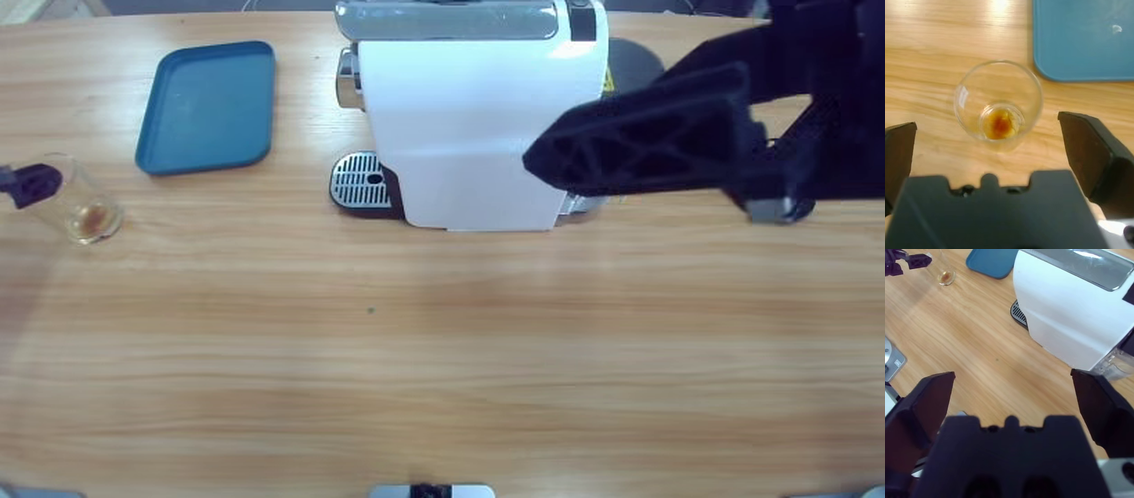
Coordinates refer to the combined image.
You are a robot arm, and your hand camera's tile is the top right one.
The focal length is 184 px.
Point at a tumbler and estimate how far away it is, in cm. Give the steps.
Pixel: (999, 105)
Endpoints: (979, 138), (1017, 63)
Size in pixels = √((1017 - 979)² + (138 - 63)²) = 84 px
Real size ≈ 11.0 cm
Distance = focal length × real size / size in pixels = 184 × 11.0 / 84 = 24.1 cm
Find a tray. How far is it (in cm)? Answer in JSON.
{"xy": [1101, 28], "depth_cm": 23.8}
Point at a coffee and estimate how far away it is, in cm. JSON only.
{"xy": [1000, 121], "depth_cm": 23.2}
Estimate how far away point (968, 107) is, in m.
0.240
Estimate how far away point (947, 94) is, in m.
0.252
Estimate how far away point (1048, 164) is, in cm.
21.4
